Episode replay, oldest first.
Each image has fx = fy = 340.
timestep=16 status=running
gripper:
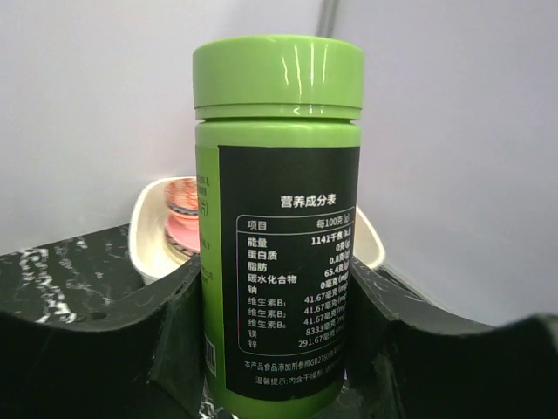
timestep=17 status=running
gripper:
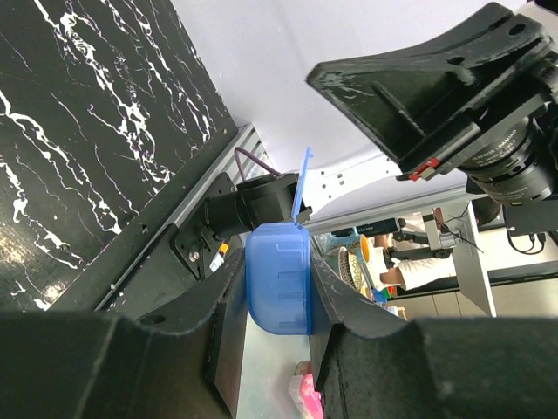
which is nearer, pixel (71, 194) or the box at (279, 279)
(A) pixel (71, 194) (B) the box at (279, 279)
B
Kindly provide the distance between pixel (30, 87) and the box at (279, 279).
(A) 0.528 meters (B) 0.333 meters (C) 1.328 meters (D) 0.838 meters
B
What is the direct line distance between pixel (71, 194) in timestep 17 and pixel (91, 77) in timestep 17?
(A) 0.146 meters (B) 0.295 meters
A
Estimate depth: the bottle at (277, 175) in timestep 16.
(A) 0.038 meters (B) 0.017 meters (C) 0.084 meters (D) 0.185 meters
C
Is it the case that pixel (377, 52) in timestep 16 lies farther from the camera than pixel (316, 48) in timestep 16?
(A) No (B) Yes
B
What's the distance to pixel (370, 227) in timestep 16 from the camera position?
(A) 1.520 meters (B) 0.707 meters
B
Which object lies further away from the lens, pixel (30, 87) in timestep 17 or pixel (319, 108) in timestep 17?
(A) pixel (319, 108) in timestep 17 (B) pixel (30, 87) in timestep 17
A
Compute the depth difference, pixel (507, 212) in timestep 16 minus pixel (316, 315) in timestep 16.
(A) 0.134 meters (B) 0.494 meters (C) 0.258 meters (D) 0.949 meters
B
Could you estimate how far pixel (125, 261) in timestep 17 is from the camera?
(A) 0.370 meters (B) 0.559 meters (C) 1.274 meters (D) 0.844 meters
A
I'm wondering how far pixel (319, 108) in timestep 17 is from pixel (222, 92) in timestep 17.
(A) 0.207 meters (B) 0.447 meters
A
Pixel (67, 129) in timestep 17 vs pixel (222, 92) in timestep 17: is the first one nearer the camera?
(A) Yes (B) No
A
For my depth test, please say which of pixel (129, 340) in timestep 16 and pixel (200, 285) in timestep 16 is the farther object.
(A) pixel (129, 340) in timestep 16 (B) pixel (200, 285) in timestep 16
B
